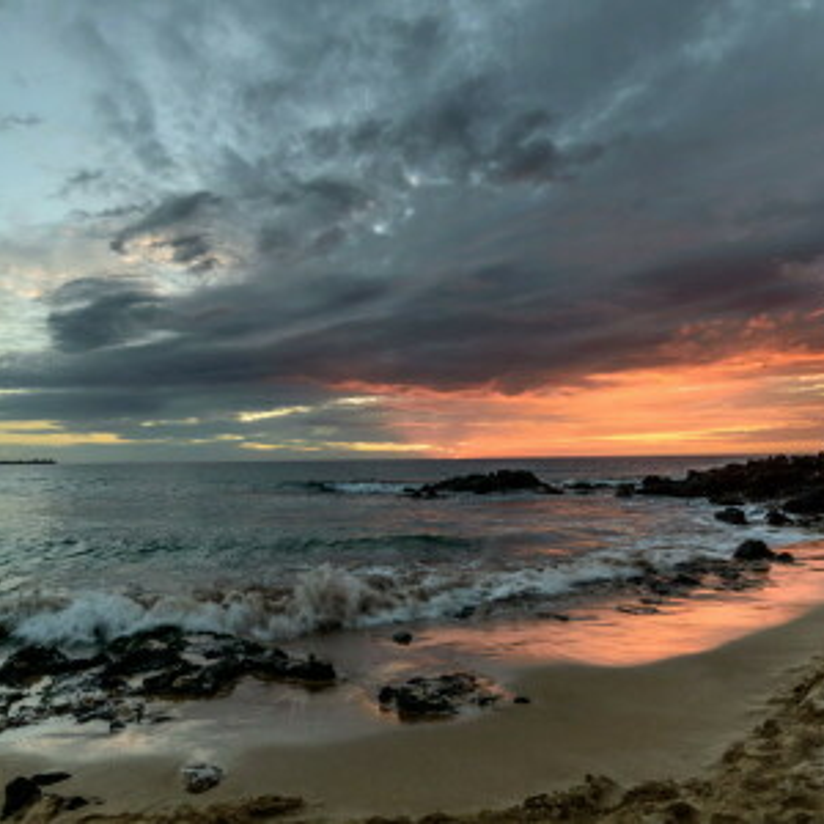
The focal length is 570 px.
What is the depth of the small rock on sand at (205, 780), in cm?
465.6
